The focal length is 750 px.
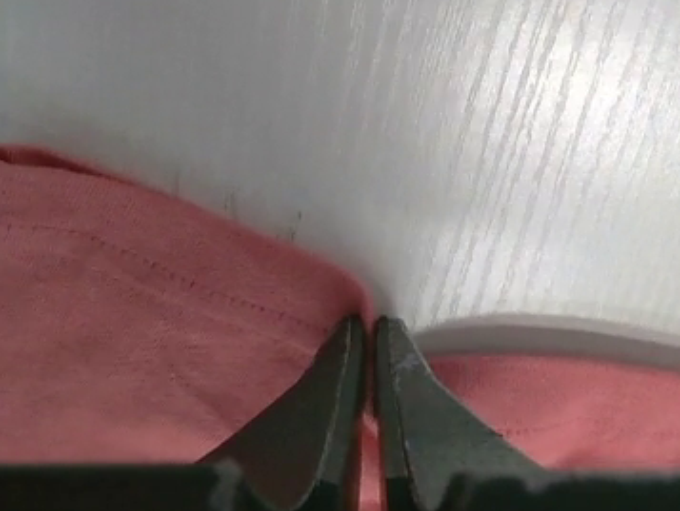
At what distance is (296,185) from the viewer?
0.451 ft

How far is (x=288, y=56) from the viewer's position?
125mm

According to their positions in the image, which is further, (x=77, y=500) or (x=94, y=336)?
(x=94, y=336)

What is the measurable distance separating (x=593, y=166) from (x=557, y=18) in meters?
0.029

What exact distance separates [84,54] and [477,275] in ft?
0.267

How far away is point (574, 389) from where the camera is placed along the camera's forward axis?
0.521 feet

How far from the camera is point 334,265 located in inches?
5.66

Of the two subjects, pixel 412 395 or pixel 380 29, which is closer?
pixel 412 395

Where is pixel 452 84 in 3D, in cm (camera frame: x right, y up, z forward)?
(1.9, 2.9, 12.8)

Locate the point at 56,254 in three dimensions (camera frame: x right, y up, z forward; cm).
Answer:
(-5.2, 0.0, 14.0)

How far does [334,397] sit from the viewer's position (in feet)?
0.335

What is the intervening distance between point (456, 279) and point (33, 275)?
80mm

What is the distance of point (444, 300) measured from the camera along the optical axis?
0.150 meters

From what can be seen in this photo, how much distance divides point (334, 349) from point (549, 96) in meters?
0.057

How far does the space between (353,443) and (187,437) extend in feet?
0.264

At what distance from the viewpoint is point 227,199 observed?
0.455 ft

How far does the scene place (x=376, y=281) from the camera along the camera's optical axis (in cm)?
14.8

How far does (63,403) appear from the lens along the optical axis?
15.3cm

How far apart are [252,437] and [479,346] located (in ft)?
0.258

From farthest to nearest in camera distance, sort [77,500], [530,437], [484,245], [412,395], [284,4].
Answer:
[530,437]
[484,245]
[284,4]
[412,395]
[77,500]

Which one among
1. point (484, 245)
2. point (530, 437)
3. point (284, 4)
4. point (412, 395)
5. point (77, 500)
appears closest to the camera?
point (77, 500)

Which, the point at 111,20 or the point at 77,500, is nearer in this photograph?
the point at 77,500

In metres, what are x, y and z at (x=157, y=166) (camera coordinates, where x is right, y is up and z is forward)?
(-0.033, 0.016, 0.135)
